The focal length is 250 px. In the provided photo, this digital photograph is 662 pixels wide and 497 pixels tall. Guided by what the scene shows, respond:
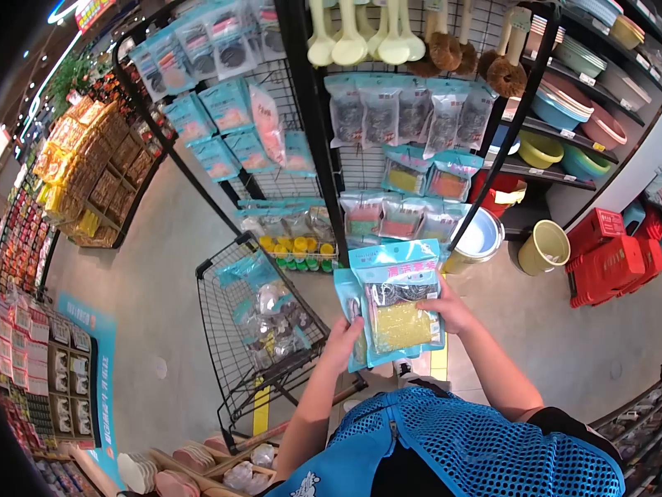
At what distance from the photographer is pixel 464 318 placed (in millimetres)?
380

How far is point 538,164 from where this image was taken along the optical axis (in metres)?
0.936

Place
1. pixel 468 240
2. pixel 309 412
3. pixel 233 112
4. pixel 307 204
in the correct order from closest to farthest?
pixel 309 412
pixel 233 112
pixel 307 204
pixel 468 240

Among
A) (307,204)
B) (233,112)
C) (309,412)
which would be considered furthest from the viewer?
(307,204)

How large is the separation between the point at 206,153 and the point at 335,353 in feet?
2.347

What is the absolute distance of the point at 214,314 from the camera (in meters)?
0.979

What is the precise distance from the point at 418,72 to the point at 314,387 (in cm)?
65.1

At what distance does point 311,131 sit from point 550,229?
64.09 inches

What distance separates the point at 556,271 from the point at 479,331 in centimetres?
170.2

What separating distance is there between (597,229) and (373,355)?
1820 mm

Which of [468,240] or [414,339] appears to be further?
[468,240]

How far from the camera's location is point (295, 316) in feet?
3.521

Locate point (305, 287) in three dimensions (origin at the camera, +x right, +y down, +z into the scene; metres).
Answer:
(-0.167, 0.250, 1.641)

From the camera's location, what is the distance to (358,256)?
1.393 feet

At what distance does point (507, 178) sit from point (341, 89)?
127.9 centimetres

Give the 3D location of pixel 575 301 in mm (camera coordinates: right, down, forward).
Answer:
(1801, 396, 1191)

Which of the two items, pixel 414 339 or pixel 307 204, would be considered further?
pixel 307 204

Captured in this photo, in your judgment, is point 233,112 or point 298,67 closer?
point 298,67

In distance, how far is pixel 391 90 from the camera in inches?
19.22

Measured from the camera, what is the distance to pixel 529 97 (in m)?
0.352

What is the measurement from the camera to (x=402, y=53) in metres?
0.347

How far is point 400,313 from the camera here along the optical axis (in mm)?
412

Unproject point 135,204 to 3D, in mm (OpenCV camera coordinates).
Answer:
(-2511, -553, 2484)
